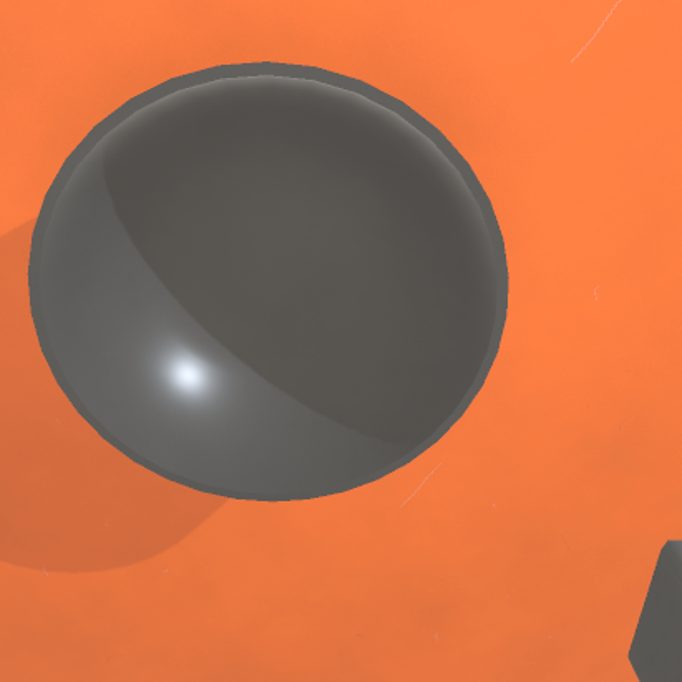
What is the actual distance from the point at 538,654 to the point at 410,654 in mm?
59

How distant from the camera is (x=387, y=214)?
0.199 m

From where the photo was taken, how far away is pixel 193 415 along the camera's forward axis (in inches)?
8.23

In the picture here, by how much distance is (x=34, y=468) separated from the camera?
24.8 cm

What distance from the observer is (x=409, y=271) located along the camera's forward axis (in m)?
0.205

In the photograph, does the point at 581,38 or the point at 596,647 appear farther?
the point at 596,647

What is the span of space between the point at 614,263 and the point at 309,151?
11.2 cm

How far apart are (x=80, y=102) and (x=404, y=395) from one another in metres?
0.137

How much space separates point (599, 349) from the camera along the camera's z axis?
0.236 m

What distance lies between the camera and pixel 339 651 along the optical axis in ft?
0.996

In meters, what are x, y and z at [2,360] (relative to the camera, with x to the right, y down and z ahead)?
(-0.123, 0.007, 0.225)

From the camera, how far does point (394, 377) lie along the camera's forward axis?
0.692 ft

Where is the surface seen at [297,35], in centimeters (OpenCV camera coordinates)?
(-1.3, -9.0, 18.0)

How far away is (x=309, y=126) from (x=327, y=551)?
0.179 metres

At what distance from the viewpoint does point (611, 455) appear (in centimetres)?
25.9
